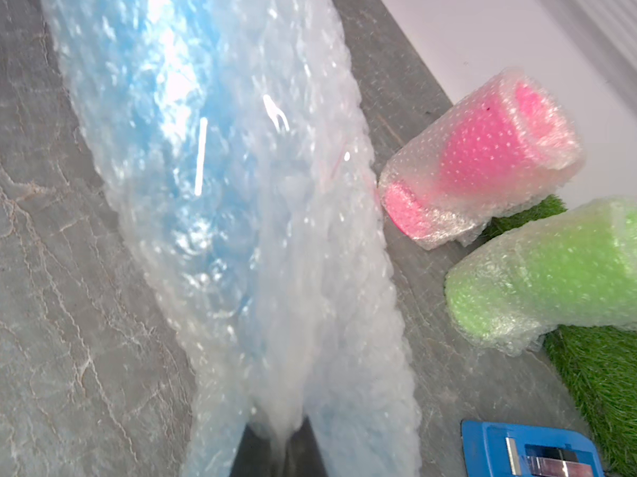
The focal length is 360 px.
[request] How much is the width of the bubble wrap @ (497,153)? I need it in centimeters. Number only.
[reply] 11.2
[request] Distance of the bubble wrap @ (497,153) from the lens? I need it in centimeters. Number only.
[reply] 29.8
